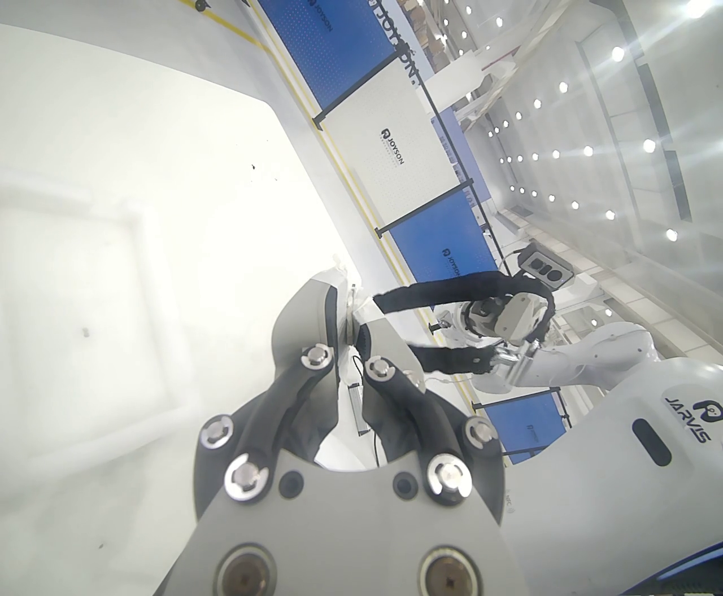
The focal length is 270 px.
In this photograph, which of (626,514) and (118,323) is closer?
(118,323)

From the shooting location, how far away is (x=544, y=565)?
0.339m

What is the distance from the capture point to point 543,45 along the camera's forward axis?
4404 mm

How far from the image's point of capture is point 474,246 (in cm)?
300.3

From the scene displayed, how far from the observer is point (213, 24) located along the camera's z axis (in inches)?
75.31

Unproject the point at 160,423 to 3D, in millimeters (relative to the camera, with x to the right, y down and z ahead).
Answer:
(-193, 127, 263)

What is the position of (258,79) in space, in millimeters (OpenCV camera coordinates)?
(-801, -1883, 2234)

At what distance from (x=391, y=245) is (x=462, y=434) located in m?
3.431

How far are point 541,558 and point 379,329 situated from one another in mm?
495

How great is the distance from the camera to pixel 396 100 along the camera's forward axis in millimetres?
2597

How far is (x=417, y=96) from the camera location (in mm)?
2529

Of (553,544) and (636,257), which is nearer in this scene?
(553,544)

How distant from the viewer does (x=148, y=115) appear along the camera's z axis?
392 millimetres

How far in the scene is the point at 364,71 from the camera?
257.1cm

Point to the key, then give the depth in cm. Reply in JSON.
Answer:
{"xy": [351, 299], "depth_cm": 13.6}

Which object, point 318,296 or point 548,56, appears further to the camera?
point 548,56

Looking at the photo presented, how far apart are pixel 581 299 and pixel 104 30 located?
724.3 cm

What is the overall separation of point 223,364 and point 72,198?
248mm
